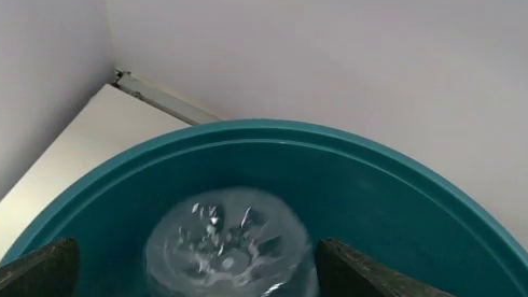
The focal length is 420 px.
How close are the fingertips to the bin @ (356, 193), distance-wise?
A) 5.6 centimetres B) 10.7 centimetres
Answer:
B)
